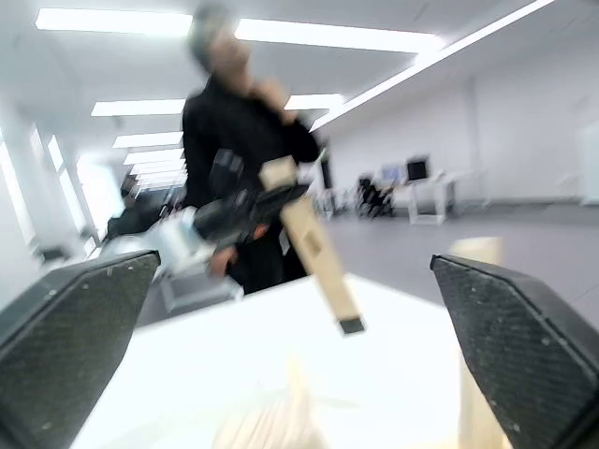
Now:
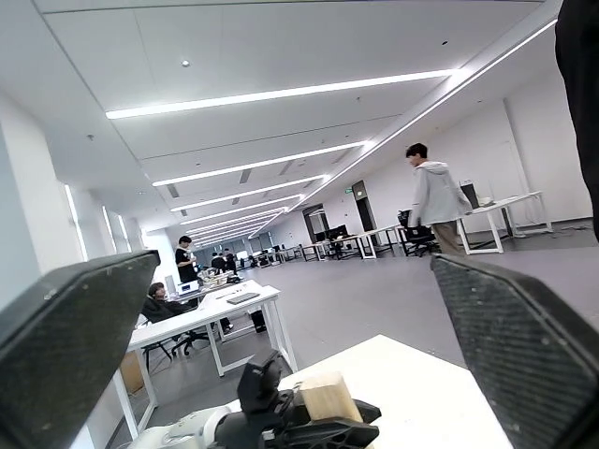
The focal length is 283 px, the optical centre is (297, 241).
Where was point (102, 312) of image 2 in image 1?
on the gripper
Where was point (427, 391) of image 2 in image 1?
[368, 315]
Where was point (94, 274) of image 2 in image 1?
on the gripper
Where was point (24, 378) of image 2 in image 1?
on the gripper
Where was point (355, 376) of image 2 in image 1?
[306, 304]
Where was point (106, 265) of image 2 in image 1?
on the gripper
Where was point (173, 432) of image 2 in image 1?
hidden
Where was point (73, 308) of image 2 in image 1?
on the gripper
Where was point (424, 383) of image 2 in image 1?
[366, 309]
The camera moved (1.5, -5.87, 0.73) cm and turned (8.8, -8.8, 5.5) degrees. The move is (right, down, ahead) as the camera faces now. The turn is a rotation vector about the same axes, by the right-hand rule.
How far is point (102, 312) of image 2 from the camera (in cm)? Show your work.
In image 1: it moves with the camera, so can't triangulate
Depth by eye: about 6.9 cm
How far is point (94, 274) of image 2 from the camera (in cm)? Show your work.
In image 1: it moves with the camera, so can't triangulate
Depth by eye: about 6.6 cm
